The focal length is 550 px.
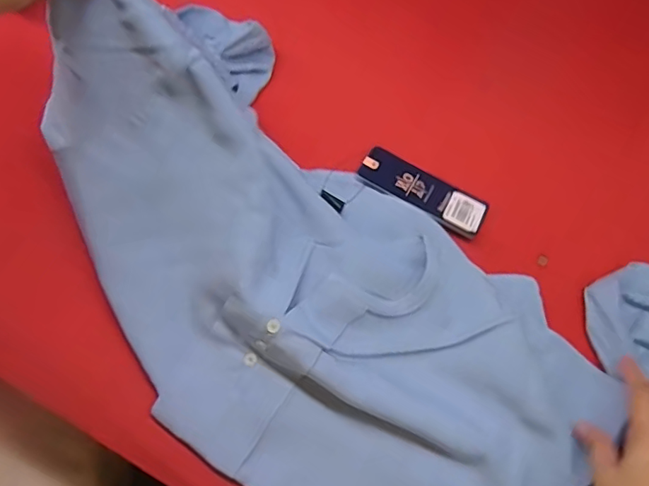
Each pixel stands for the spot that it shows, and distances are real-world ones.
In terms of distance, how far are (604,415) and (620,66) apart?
1.144 feet

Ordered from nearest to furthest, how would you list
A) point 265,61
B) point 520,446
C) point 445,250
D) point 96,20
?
point 96,20
point 520,446
point 445,250
point 265,61

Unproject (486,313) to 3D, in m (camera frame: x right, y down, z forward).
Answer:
(0.134, 0.058, 0.454)

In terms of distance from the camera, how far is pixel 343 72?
561mm

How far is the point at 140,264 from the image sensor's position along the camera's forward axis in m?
0.455

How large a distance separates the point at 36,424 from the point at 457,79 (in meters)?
0.602

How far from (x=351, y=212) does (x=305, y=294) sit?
0.297 feet

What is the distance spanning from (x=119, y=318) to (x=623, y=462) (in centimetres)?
38.6

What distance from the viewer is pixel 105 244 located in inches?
17.85

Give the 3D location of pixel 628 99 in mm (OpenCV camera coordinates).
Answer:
(299, -142, 539)

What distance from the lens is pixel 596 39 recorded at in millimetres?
562

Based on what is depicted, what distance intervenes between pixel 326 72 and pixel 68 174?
0.265 meters

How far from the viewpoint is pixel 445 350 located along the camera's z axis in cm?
44.6

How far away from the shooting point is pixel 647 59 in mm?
550

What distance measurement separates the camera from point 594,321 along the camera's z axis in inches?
18.21

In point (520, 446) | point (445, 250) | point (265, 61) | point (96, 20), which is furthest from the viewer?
point (265, 61)

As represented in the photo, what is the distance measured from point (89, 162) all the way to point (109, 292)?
0.349ft

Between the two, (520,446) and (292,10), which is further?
(292,10)

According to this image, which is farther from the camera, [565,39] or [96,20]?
[565,39]

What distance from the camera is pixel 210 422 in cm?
43.7

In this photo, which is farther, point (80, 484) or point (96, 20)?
point (80, 484)

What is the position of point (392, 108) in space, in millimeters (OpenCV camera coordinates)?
(69, -137, 556)

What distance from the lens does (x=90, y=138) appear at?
43.3 centimetres
